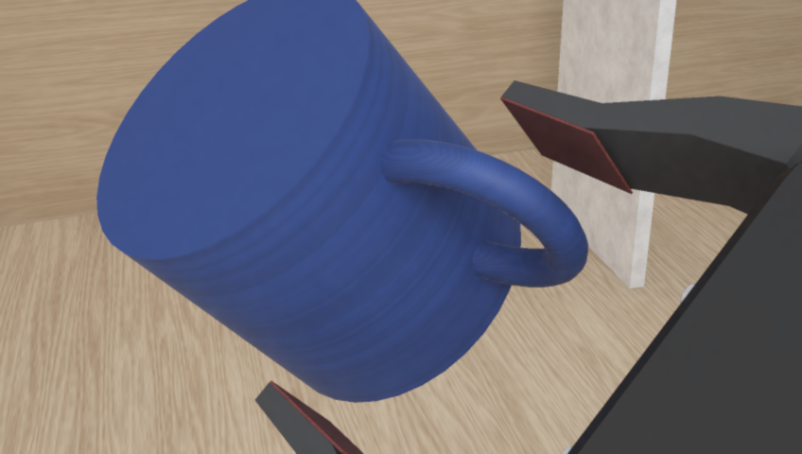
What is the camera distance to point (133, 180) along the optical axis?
0.244 meters

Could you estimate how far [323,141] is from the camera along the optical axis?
0.209 meters

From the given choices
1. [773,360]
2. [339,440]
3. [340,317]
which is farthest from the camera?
[340,317]

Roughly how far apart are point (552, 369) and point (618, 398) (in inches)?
77.69

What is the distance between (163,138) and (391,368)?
3.30 inches

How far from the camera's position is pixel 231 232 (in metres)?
0.209

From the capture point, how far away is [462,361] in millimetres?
2111

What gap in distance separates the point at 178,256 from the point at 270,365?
192.4 cm

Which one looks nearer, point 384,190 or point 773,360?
point 773,360

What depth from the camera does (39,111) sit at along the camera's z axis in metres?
2.671

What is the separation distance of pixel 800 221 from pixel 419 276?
0.348 ft

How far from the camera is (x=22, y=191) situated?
2742 mm

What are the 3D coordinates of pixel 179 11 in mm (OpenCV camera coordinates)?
(-621, -603, 2700)

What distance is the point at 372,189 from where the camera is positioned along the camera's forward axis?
22.0 cm

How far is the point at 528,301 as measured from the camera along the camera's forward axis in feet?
7.714

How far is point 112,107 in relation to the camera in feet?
8.985

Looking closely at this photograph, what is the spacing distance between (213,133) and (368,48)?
1.78 inches

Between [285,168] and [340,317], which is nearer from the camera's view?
[285,168]

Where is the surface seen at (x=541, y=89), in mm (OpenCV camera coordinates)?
(33, -32, 223)

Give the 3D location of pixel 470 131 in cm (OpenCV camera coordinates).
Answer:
(23.0, -31.5, 319.2)

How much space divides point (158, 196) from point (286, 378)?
6.107 ft

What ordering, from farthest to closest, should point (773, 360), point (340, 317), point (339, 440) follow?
point (340, 317)
point (339, 440)
point (773, 360)

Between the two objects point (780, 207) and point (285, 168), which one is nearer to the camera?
point (780, 207)
